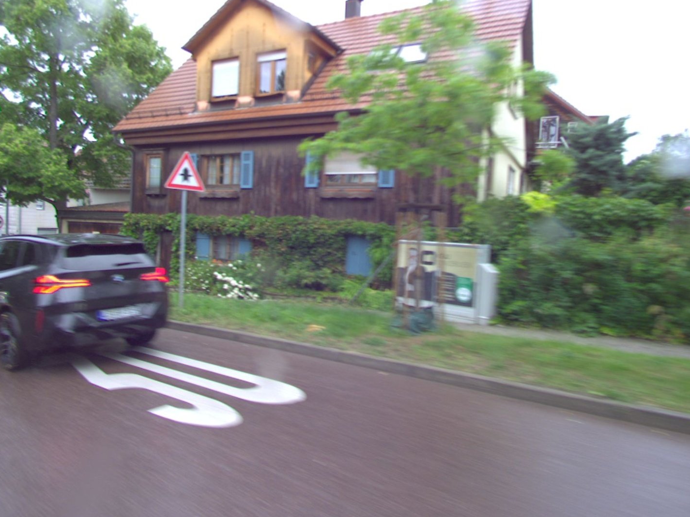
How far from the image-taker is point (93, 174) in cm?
2358

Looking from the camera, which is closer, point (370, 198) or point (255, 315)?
point (255, 315)

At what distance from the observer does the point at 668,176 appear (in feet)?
53.0

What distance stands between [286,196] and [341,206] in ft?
6.09

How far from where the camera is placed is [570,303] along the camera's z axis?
894cm

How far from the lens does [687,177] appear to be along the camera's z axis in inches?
624

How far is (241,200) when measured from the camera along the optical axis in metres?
15.2

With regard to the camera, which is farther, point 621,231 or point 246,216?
point 246,216

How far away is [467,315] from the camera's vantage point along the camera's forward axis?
9.55m

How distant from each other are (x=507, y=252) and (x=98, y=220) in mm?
14928

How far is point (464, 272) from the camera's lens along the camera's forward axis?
9.61 m

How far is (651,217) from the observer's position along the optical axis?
1054 cm

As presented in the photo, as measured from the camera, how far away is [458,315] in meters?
9.69

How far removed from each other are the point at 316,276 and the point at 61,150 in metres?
17.7

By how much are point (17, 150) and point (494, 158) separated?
55.7 ft

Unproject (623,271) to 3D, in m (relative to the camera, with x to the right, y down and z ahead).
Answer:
(4.78, 0.21, 8.65)

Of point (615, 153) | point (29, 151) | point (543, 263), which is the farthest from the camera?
point (29, 151)

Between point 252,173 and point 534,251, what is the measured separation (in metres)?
8.87

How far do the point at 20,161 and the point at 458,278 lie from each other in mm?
16985

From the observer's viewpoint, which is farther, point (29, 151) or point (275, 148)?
point (29, 151)

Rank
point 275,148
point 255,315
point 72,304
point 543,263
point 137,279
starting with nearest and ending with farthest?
point 72,304 → point 137,279 → point 255,315 → point 543,263 → point 275,148

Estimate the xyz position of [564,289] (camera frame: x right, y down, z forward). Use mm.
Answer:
(4245, 578, 9680)

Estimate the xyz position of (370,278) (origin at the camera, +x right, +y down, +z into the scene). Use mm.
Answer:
(671, 534, 13120)
